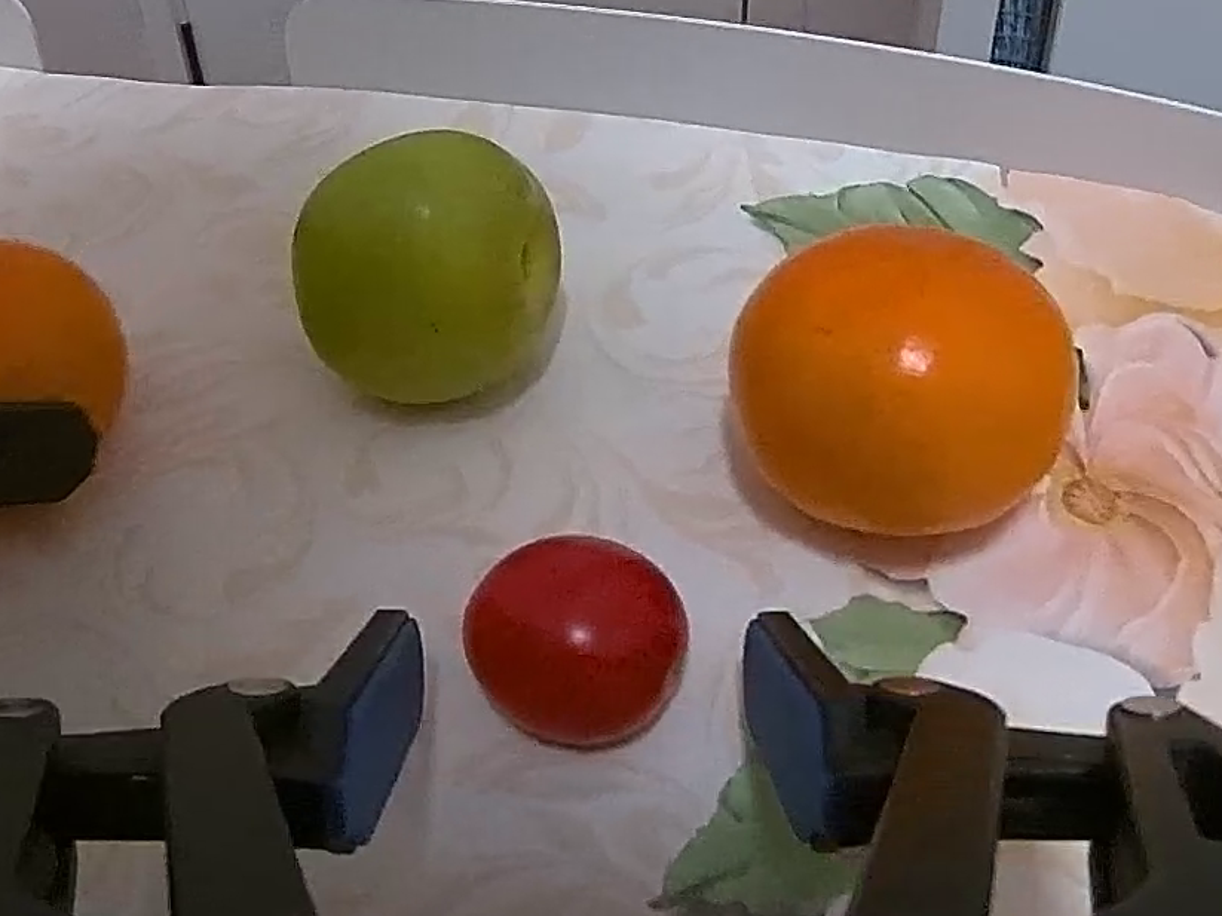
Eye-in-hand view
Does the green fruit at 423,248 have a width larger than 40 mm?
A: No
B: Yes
B: Yes
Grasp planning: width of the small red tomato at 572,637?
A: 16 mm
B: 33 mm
B: 33 mm
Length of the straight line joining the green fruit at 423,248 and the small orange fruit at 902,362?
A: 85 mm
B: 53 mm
A: 85 mm
